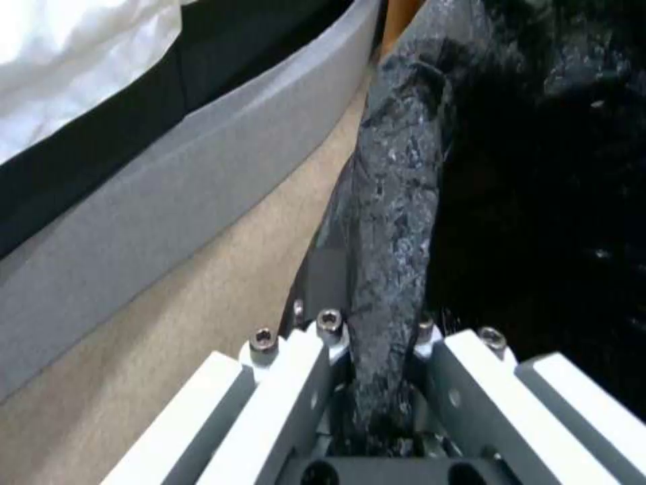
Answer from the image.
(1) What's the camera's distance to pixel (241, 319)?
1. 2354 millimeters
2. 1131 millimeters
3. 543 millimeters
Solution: 3.
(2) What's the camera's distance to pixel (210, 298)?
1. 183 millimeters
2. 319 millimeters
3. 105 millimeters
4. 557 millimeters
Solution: 4.
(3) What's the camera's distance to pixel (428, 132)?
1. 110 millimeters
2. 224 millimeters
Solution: 1.
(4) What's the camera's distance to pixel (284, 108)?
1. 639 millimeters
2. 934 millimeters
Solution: 1.
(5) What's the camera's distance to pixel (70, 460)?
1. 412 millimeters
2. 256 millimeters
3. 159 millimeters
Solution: 1.
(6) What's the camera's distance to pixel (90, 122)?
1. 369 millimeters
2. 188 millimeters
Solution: 1.
